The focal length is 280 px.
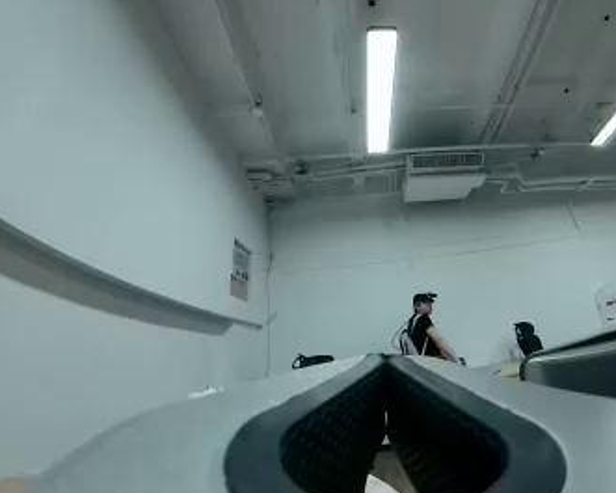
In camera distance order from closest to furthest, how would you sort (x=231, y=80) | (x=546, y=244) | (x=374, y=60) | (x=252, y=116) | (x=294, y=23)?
(x=374, y=60)
(x=294, y=23)
(x=231, y=80)
(x=252, y=116)
(x=546, y=244)

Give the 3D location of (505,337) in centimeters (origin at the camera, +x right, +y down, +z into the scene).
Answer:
(217.8, 111.3, 263.2)

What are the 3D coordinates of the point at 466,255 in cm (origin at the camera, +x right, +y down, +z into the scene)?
(193.1, 14.7, 309.7)

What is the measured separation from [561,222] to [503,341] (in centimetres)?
197.0

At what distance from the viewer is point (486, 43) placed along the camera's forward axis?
5.884ft

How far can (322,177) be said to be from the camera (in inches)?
129.11

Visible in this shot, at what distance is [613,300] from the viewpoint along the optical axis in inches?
84.80

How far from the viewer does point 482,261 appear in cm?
301.2

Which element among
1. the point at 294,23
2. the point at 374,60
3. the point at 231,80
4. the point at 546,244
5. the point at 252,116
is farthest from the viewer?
the point at 546,244

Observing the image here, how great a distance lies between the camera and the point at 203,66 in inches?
78.83

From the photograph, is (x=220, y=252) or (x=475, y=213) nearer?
(x=220, y=252)

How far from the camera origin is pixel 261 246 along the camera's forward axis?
11.318ft

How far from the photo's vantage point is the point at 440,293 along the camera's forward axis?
301.6 centimetres

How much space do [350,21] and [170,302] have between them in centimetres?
242.4

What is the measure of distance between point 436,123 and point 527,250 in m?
2.047

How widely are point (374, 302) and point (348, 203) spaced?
4.471ft

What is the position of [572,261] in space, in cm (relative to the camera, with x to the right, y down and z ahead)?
(341.6, 28.6, 266.6)

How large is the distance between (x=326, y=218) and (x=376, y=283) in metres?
1.093

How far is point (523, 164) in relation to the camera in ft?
10.194

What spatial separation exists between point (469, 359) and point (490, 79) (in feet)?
10.034

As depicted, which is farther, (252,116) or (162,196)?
(252,116)

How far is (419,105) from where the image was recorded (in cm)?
252.8

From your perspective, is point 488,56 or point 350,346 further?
point 350,346
